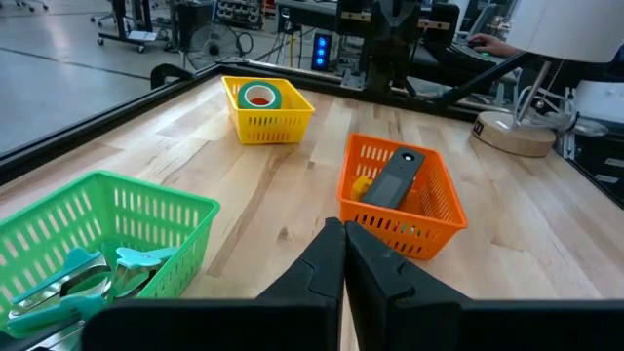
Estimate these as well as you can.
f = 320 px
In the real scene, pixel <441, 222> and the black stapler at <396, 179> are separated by 7.3 cm, point to point.
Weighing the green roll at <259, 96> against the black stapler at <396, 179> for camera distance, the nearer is the black stapler.
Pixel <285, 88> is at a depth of 52.2 cm.
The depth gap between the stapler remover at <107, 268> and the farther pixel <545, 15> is 24.8 cm.
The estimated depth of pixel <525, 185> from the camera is 47.9 cm.
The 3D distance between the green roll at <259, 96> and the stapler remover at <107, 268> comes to 30.2 cm.
